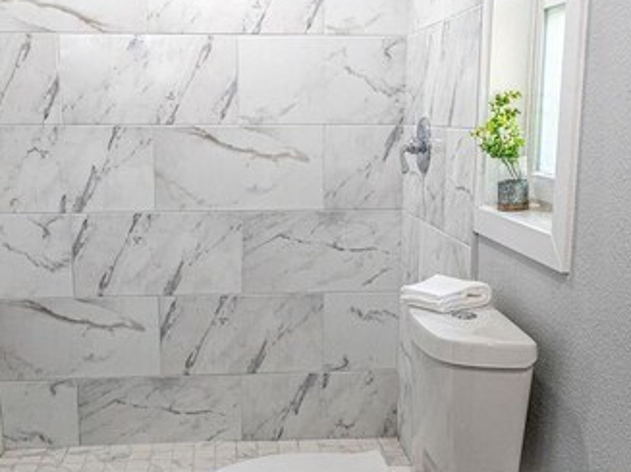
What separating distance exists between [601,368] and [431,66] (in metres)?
1.53

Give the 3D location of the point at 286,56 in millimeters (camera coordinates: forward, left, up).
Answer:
(3203, 105, 644)

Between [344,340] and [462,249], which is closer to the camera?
[462,249]

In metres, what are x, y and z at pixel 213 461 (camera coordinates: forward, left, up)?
(3.22, 0.38, -0.84)

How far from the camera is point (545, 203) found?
7.14 ft

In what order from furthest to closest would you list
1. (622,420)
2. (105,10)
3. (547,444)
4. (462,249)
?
(105,10)
(462,249)
(547,444)
(622,420)

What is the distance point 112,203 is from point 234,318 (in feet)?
2.06

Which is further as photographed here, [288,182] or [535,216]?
[288,182]

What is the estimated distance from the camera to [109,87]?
3140mm

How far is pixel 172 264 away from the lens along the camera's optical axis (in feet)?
10.7

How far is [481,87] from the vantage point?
2.31 m

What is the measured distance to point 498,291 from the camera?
84.8 inches

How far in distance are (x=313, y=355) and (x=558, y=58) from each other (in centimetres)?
164

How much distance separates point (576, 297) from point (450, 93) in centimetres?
109

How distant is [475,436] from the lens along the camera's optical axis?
5.76 feet

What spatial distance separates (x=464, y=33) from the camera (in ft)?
8.20

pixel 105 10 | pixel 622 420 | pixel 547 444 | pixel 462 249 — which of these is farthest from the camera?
pixel 105 10

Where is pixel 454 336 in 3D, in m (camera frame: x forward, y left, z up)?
(1.76, -0.28, -0.20)

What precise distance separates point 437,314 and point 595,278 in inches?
16.3

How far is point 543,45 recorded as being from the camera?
2221 millimetres

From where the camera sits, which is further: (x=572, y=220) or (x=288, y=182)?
(x=288, y=182)

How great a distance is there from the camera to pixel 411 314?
6.42 feet

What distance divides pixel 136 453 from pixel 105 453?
0.12m
